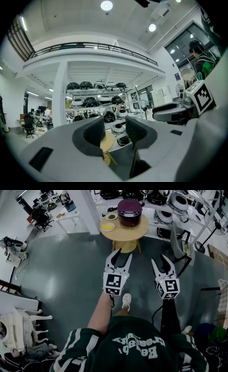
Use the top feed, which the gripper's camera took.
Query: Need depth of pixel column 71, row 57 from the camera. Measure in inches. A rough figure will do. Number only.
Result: 44
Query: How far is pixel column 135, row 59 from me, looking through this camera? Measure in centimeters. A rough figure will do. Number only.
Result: 184
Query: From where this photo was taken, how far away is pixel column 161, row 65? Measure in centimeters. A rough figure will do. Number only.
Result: 308
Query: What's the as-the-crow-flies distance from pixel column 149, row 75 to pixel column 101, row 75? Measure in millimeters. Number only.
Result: 3109
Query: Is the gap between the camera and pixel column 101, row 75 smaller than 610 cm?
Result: Yes
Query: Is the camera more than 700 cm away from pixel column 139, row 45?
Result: No
